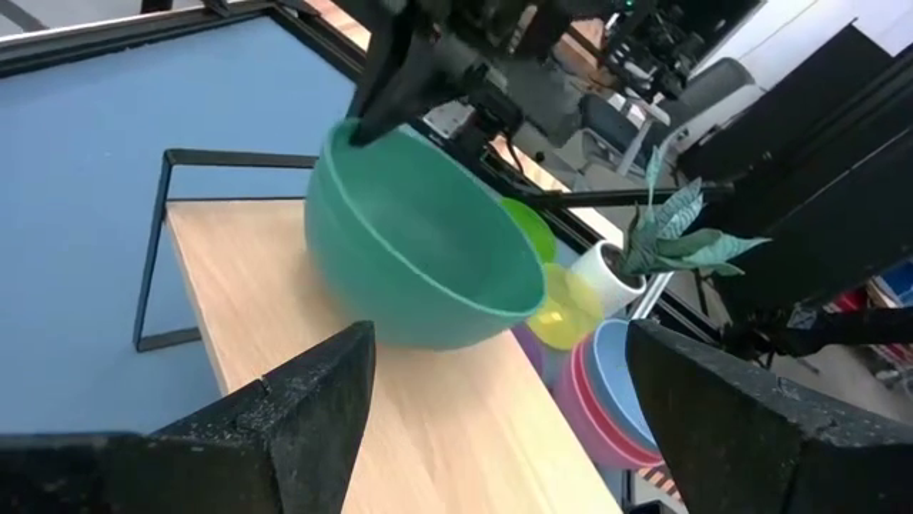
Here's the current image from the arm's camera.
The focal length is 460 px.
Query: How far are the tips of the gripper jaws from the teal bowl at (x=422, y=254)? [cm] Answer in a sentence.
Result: It's 20.9 cm.
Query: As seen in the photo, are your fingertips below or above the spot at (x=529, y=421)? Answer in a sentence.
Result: In the photo, the fingertips are above the spot at (x=529, y=421).
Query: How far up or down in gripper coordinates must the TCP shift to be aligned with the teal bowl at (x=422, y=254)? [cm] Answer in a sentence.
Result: It's 4.7 cm down.
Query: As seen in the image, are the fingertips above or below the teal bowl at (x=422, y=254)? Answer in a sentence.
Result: In the image, the fingertips are below the teal bowl at (x=422, y=254).
